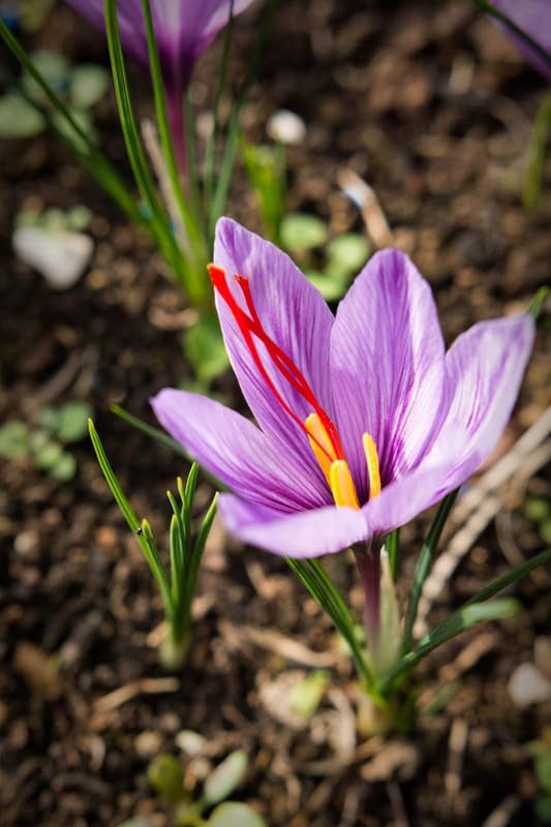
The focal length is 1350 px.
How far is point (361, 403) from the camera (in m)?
0.18
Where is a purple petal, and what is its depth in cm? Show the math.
Pixel: (282, 326)
Edge pixels: (235, 222), (313, 472)
Size in pixels = √((313 - 235)² + (472 - 222)²) = 262 px
Physical size ≈ 3.3 cm
Distance from the camera = focal length × physical size / size in pixels = 1350 × 3.3 / 262 = 17.0 cm
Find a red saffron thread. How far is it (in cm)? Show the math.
Pixel: (276, 358)
Edge pixels: (212, 265), (338, 457)
Size in pixels = √((338 - 212)² + (457 - 265)²) = 230 px
Physical size ≈ 2.8 cm
Distance from the camera = focal length × physical size / size in pixels = 1350 × 2.8 / 230 = 16.4 cm
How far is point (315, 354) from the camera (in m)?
0.18
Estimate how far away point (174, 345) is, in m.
0.26
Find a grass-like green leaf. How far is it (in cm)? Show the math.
Pixel: (133, 520)
Edge pixels: (88, 421), (171, 613)
Size in pixels = √((171 - 88)² + (613 - 421)²) = 209 px
Physical size ≈ 2.7 cm
Distance from the camera = focal length × physical size / size in pixels = 1350 × 2.7 / 209 = 17.4 cm
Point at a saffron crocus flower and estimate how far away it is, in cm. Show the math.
Pixel: (341, 401)
Edge pixels: (158, 417), (518, 383)
Size in pixels = √((518 - 158)² + (417 - 383)²) = 362 px
Physical size ≈ 4.5 cm
Distance from the camera = focal length × physical size / size in pixels = 1350 × 4.5 / 362 = 16.8 cm
